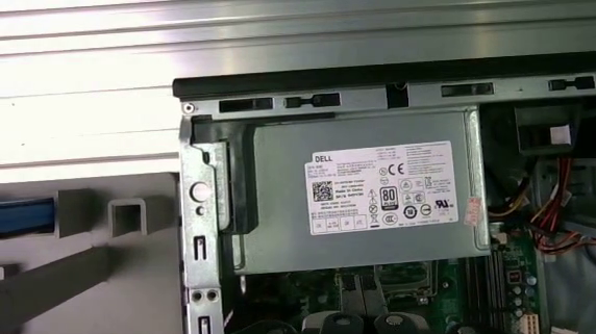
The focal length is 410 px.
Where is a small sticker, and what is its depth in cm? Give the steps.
Pixel: (401, 185)
Opposite edges: (307, 194), (455, 181)
Size in the image = √((455 − 307)² + (194 − 181)²) = 149 px
Real size ≈ 7.7 cm
Distance from the camera = focal length × real size ÷ size in the image = 410 × 7.7 ÷ 149 = 21.2 cm
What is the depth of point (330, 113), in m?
0.210
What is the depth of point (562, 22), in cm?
38.4
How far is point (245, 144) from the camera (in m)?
0.208
